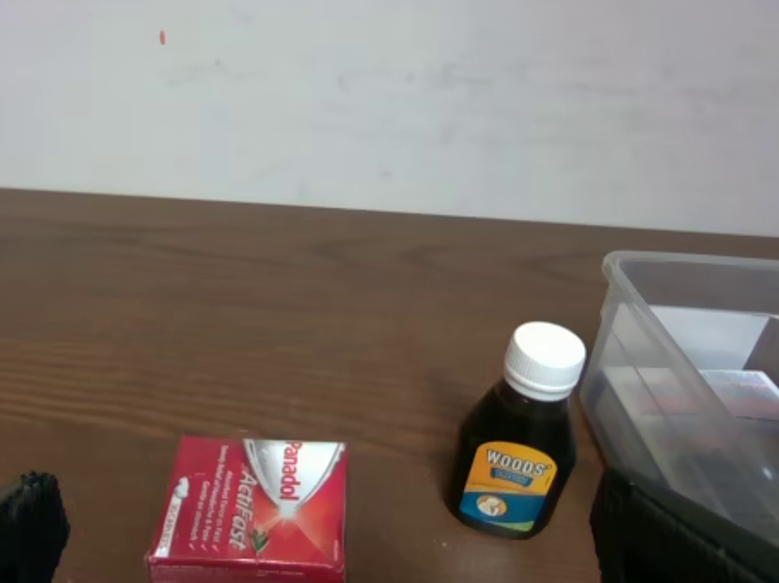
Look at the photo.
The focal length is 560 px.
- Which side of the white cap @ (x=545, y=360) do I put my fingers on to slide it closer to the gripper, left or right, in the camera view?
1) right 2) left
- 1
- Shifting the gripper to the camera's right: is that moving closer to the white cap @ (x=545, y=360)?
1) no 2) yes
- 2
